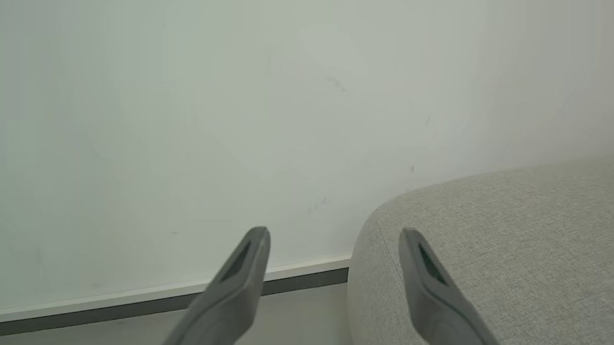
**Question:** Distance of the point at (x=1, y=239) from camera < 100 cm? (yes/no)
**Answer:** Yes.

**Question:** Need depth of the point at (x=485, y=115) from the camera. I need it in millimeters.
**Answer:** 598

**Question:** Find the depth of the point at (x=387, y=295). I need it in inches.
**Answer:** 10.9

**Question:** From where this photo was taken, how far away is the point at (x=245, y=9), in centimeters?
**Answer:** 52.6

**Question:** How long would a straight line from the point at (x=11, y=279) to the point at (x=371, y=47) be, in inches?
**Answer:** 32.7

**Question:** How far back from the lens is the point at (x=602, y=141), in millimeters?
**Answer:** 621

